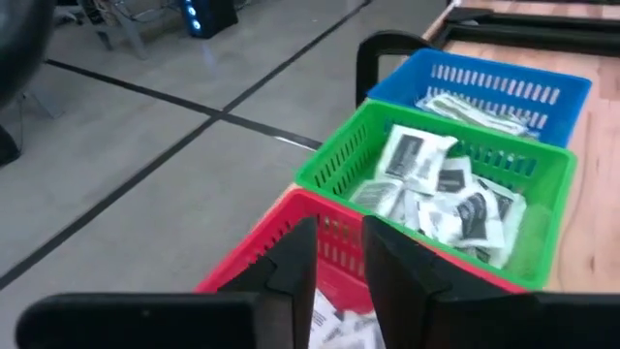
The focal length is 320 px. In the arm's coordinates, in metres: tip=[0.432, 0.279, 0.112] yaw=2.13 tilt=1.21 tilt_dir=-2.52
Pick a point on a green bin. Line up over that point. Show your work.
Green bin: pixel (526, 165)
Spot straight below the gripper: (360, 338)
Gap right in the image ≈ 0.130 m
Gap up in the image ≈ 0.103 m
Image right, in the arm's axes = (cos(yaw), sin(yaw)) = (cos(2.13), sin(2.13)) = (-0.531, 0.848)
Image up, in the arm's axes = (-sin(yaw), cos(yaw)) = (-0.848, -0.531)
Move = gap right × image right + gap up × image up = 0.130 × (-0.531, 0.848) + 0.103 × (-0.848, -0.531) = (-0.156, 0.056) m
Target = tip + move = (0.432, 0.279) + (-0.156, 0.056) = (0.276, 0.335) m
Distance to move = √((-0.156)² + 0.056²) = 0.166 m
Lined up already (within 0.02 m)? 0.166 ≥ 0.02, so no
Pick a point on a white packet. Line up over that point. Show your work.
White packet: pixel (412, 159)
Spot straight below the gripper: (360, 338)
Gap right in the image ≈ 0.057 m
Gap up in the image ≈ 0.126 m
Image right, in the arm's axes = (cos(yaw), sin(yaw)) = (cos(2.13), sin(2.13)) = (-0.531, 0.848)
Image up, in the arm's axes = (-sin(yaw), cos(yaw)) = (-0.848, -0.531)
Move = gap right × image right + gap up × image up = 0.057 × (-0.531, 0.848) + 0.126 × (-0.848, -0.531) = (-0.137, -0.019) m
Target = tip + move = (0.432, 0.279) + (-0.137, -0.019) = (0.295, 0.260) m
Distance to move = √((-0.137)² + (-0.019)²) = 0.138 m
Lined up already (within 0.02 m)? 0.138 ≥ 0.02, so no
